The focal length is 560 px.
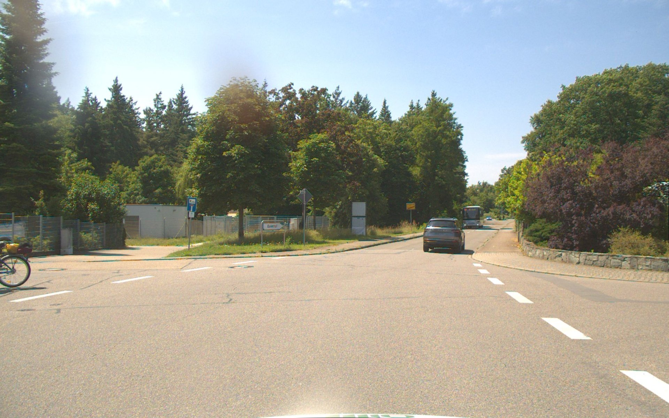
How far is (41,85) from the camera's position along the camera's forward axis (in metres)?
28.0

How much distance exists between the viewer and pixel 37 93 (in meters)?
27.8

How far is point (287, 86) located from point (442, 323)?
38.3 metres

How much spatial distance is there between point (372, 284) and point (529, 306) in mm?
3751

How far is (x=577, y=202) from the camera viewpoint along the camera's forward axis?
21979mm

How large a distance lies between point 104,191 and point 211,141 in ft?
23.2

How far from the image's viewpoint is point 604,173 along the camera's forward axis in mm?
21759

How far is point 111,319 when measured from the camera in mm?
8223

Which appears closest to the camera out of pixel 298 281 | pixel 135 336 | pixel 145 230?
pixel 135 336

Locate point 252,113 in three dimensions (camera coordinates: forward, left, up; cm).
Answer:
(3339, 520, 525)

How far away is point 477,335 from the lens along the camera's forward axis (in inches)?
284

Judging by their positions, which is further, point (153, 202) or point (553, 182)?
point (153, 202)

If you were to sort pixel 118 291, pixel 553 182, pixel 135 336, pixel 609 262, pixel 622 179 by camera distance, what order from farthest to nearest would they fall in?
pixel 553 182, pixel 622 179, pixel 609 262, pixel 118 291, pixel 135 336

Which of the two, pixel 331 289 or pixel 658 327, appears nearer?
pixel 658 327

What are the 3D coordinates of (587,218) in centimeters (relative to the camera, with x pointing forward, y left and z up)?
(2108, -928, -46)

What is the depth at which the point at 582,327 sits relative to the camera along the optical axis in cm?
769

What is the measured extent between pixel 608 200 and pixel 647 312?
14021 millimetres

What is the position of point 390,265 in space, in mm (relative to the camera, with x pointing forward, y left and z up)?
(17479, -1568, -1787)

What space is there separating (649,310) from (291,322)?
19.3 feet

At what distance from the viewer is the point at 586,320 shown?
8200 millimetres

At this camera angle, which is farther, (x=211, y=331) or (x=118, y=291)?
(x=118, y=291)

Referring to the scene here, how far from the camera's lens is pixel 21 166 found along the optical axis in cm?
2727

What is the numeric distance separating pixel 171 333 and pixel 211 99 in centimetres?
2940
